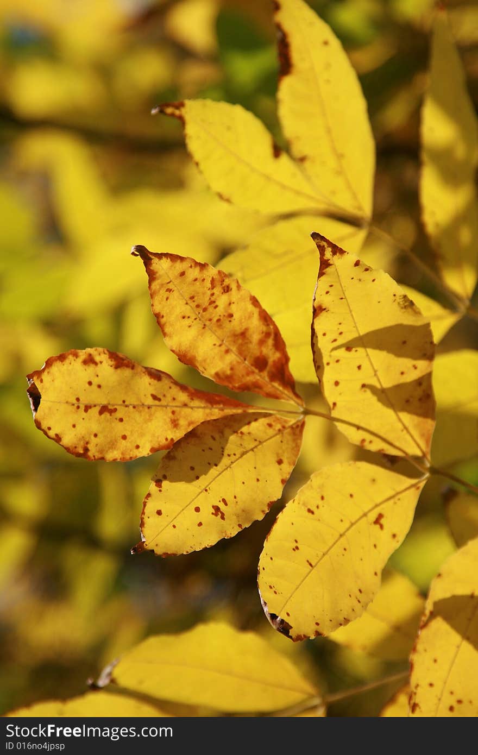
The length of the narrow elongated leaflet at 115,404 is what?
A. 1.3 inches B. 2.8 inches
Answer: B
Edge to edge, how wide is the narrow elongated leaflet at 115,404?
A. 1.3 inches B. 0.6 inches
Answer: A
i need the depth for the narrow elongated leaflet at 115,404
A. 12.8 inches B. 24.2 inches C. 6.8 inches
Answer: A
